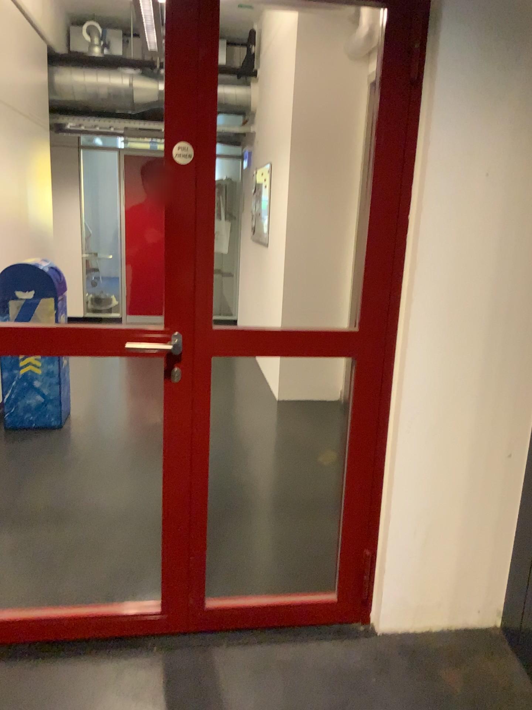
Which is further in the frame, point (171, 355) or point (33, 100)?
point (33, 100)

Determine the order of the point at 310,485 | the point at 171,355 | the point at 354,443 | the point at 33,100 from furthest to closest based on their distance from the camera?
the point at 33,100, the point at 310,485, the point at 354,443, the point at 171,355

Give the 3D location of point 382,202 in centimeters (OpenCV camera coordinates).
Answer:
(35, -46, 181)

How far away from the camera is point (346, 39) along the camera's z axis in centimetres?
424

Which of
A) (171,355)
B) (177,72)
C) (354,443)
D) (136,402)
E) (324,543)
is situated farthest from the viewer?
(136,402)

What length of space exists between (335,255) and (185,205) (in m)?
2.93

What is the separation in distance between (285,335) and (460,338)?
0.57 m

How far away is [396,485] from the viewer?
6.59 ft

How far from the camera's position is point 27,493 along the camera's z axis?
3061mm

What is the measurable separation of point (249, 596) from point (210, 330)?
3.31 feet

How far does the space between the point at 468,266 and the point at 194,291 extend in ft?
2.84

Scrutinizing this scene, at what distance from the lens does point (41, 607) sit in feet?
6.72

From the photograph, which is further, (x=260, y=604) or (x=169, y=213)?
(x=260, y=604)

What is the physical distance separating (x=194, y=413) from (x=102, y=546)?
1.08 m

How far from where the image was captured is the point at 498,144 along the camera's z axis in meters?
1.79

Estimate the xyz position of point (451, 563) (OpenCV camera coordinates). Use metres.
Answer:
(0.66, 0.75, 2.12)

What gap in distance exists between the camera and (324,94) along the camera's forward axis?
4297 mm

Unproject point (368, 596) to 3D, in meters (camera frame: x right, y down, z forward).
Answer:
(0.37, 0.88, 2.15)

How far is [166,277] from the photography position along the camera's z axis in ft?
5.89

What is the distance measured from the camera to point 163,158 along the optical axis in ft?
5.60

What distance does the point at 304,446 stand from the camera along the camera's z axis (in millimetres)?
3822

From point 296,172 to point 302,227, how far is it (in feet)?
1.34
